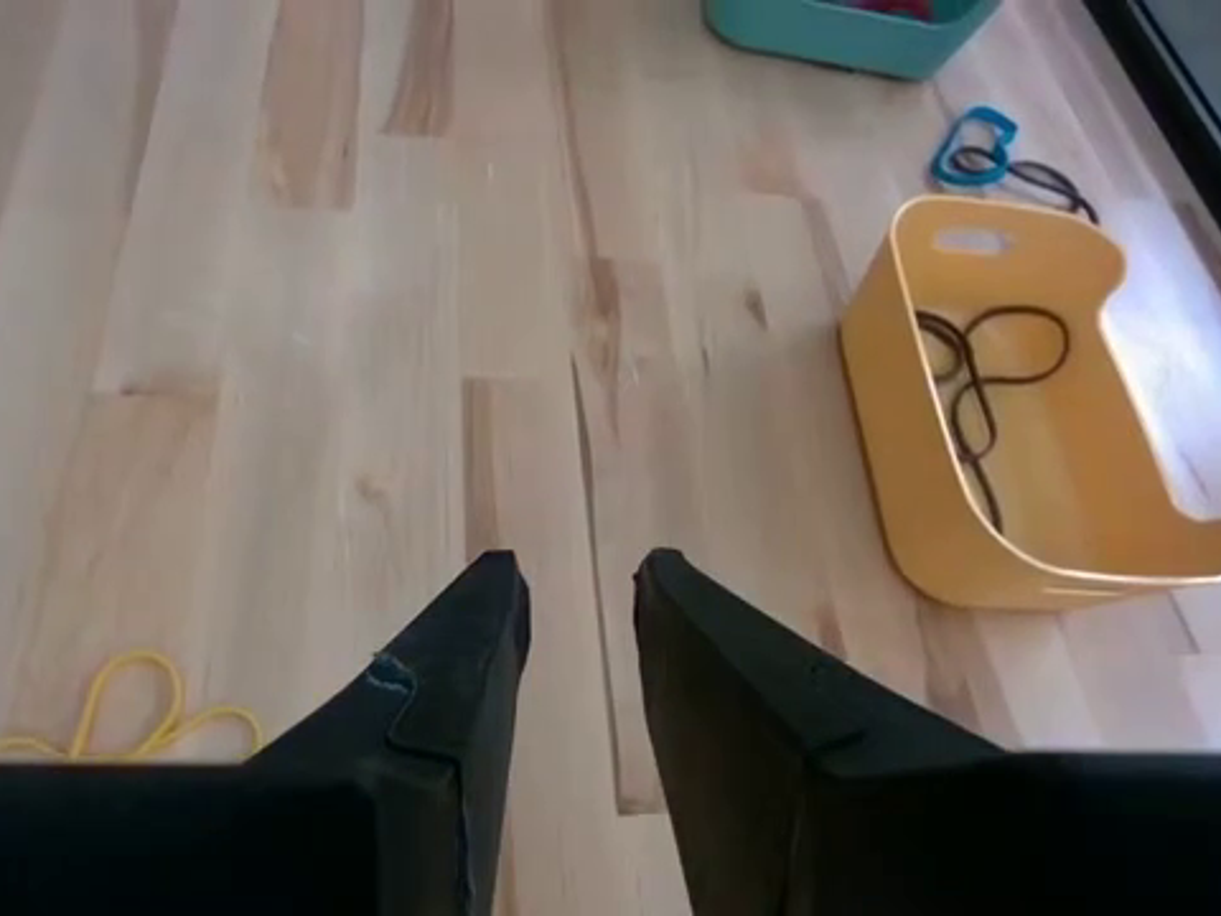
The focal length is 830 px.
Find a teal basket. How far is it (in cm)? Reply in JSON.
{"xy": [858, 47], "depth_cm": 42.8}
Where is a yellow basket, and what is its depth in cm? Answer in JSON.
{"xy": [1102, 543], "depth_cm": 30.7}
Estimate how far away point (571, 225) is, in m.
0.360
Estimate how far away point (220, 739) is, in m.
0.241
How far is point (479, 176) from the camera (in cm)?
36.4
